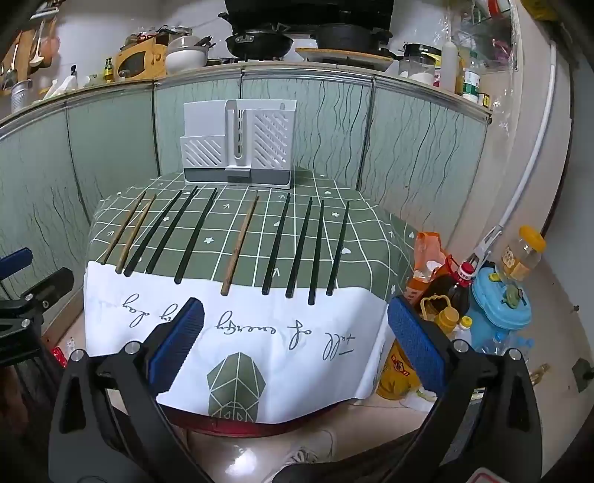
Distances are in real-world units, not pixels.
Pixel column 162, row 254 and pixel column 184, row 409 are 8 in apart.
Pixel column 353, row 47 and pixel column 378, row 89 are 13 in apart.
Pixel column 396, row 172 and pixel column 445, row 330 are 21 in apart.
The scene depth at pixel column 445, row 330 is 14 in.
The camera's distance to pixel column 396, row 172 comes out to 28 in.
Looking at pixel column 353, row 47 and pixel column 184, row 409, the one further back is pixel column 353, row 47.
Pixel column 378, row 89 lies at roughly 22 in from the camera.
